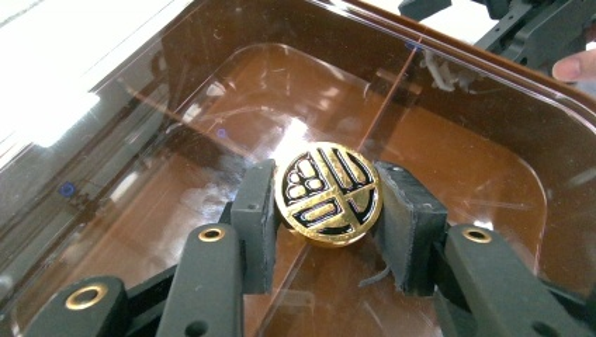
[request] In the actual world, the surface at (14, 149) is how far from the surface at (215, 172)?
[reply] 9.3 cm
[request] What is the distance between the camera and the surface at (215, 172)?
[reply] 19.0 cm
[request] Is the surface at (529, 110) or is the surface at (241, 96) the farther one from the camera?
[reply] the surface at (241, 96)
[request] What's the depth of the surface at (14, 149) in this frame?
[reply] 13.1 cm
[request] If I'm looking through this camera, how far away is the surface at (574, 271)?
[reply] 15.6 cm
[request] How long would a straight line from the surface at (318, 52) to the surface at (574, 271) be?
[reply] 20.5 cm
